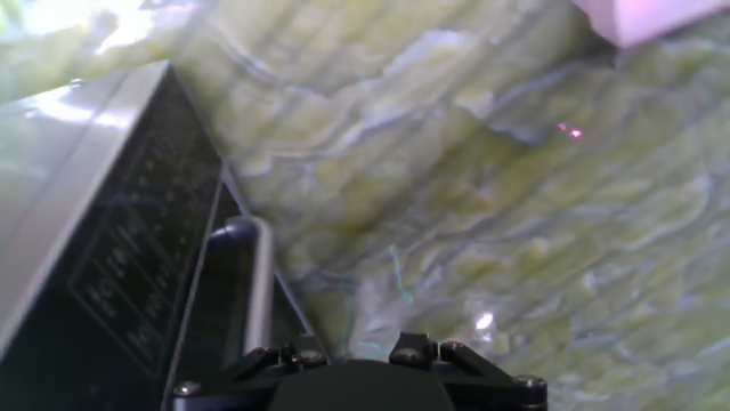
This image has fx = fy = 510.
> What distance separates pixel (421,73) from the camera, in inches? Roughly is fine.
approx. 14 in
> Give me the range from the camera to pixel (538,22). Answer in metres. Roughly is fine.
approx. 0.35 m
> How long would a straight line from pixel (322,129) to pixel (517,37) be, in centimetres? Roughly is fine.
approx. 15 cm
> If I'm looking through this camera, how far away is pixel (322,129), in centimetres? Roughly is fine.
approx. 38 cm
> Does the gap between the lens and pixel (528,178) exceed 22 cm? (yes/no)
yes
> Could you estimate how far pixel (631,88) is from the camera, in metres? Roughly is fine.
approx. 0.38 m
